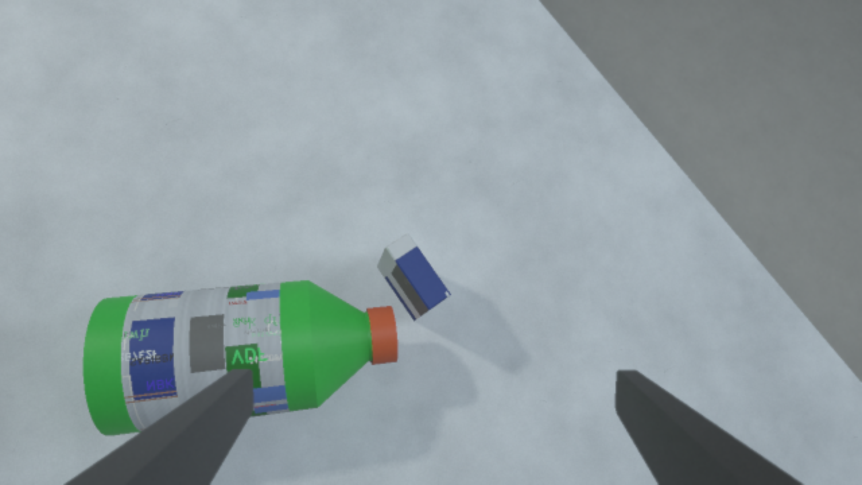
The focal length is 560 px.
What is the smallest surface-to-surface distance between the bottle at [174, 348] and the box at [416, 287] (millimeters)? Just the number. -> 12
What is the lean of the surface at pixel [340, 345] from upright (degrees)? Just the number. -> 53
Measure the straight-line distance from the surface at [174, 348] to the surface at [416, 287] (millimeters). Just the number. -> 116
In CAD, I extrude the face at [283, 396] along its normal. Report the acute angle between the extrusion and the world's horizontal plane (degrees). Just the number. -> 39
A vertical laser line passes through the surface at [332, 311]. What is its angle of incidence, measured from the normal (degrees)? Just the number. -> 46
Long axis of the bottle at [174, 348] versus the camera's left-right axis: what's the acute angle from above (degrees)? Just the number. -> 7
